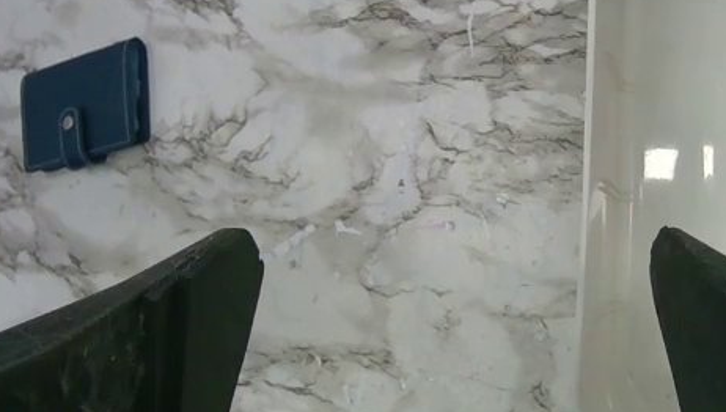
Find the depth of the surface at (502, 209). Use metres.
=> approx. 0.358 metres
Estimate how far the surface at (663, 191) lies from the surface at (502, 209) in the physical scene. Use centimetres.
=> approx. 8.4 centimetres
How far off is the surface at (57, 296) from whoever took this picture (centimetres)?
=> approx. 52.1 centimetres
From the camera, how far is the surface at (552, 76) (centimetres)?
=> approx. 34.9 centimetres
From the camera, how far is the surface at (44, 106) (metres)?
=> approx. 0.522 metres
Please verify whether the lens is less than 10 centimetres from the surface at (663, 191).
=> no
